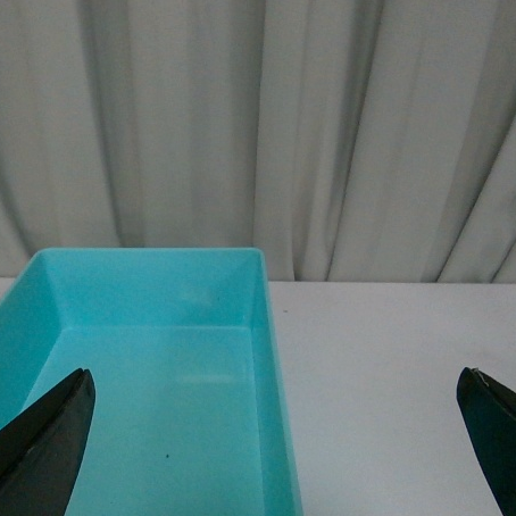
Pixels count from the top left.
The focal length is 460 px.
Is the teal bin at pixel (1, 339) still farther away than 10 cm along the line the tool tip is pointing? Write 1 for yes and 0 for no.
1
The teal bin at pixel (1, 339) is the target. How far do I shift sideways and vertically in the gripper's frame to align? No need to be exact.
Left by 21 cm, then down by 18 cm.
